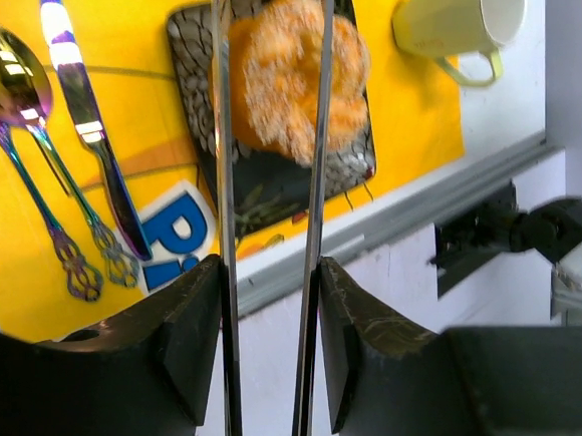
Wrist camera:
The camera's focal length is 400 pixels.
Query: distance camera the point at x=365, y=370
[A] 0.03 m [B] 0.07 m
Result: B
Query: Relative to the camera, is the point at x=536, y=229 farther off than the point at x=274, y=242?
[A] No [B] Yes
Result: B
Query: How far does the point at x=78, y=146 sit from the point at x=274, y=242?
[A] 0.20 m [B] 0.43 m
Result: A
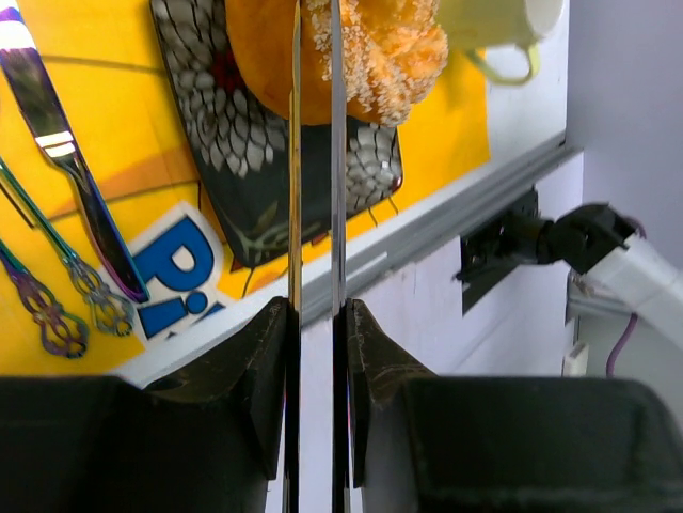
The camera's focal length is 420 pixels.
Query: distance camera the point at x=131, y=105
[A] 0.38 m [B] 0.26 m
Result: B
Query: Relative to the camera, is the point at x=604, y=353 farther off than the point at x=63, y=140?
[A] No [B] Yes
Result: B
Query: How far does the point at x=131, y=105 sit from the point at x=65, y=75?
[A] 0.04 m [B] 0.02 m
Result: A
